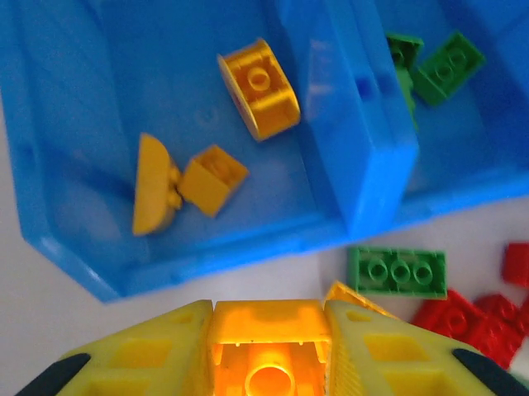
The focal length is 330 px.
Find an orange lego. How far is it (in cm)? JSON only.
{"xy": [269, 346], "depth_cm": 8.1}
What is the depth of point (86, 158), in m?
0.171
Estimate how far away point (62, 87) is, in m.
0.165
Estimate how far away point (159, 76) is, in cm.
24.5
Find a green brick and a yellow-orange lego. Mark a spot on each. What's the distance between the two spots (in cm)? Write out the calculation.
Green brick: pixel (377, 270), depth ≈ 22.4 cm
Yellow-orange lego: pixel (259, 88), depth ≈ 20.7 cm
Difference across the image ≈ 14.5 cm
Depth difference = 22.4 − 20.7 = 1.7 cm
Straight-line distance = √(difference across the image² + depth difference²) = √(14.5² + 1.7²) = 14.6 cm
